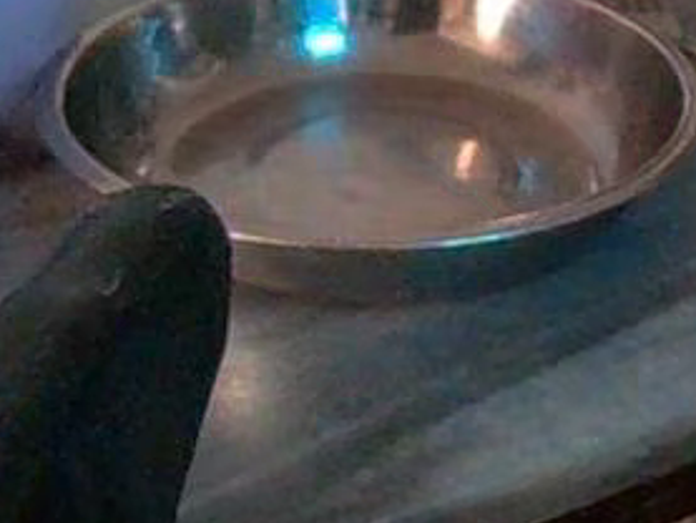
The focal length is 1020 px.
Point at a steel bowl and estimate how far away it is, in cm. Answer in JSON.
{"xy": [395, 132], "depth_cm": 28.0}
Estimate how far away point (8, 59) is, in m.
0.223
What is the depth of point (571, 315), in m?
0.222
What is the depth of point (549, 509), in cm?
19.2
